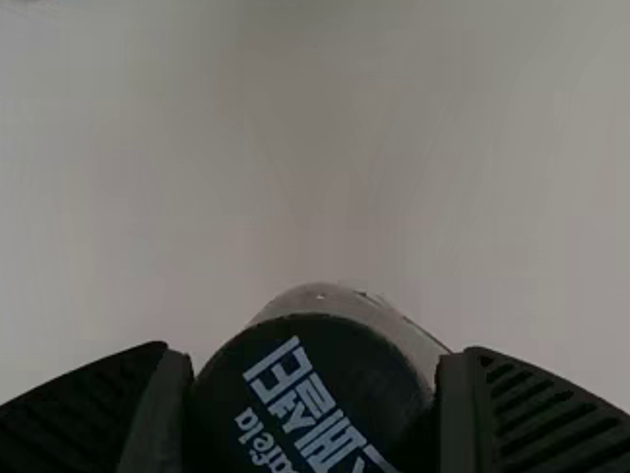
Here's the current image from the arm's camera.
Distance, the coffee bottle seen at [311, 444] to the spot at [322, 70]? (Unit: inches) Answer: About 10.6 in.
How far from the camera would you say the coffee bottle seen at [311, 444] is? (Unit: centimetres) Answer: Roughly 10.9 cm.
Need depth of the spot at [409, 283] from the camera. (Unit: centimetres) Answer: About 31.5 cm.
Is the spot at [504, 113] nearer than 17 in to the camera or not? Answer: Yes
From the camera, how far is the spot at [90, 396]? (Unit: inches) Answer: I'd say 4.3 in.
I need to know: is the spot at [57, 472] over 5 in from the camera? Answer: No
